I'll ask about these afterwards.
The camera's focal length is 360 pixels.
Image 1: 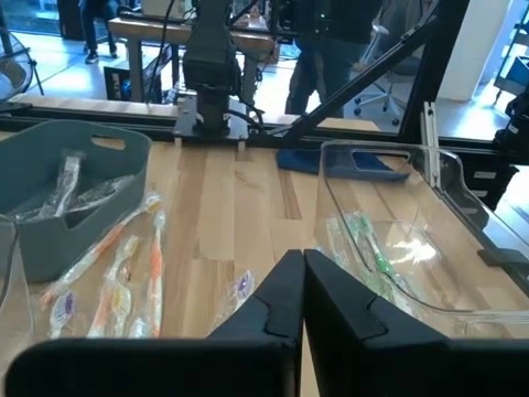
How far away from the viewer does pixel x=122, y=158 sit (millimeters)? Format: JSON {"answer_mm": 444}
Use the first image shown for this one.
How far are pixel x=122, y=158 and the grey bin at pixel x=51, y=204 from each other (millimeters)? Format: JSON {"answer_mm": 94}
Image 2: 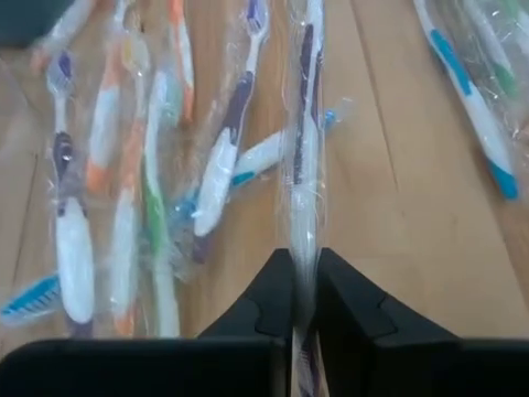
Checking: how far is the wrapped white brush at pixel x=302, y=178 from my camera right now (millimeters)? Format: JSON {"answer_mm": 107}
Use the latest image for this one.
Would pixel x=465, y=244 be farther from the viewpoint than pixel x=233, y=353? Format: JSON {"answer": true}
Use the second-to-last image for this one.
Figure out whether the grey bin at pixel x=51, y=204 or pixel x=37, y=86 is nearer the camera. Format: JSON {"answer": "grey bin at pixel x=51, y=204"}
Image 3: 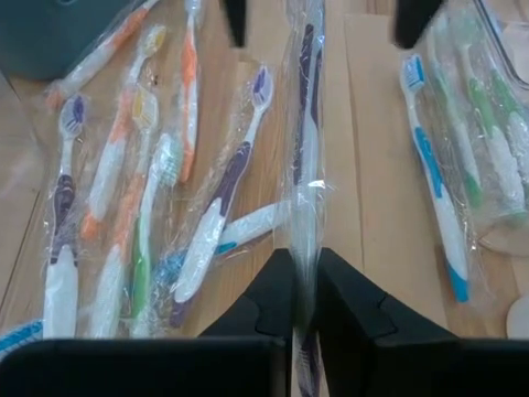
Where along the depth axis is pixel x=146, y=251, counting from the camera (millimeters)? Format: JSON {"answer_mm": 186}
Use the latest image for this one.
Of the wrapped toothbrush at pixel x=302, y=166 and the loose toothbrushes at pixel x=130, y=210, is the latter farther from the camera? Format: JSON {"answer": true}
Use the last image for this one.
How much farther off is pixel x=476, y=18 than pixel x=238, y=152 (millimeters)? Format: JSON {"answer_mm": 70}
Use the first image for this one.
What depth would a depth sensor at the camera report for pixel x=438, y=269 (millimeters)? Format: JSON {"answer_mm": 399}
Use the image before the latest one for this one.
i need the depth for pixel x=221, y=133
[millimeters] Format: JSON {"answer_mm": 192}
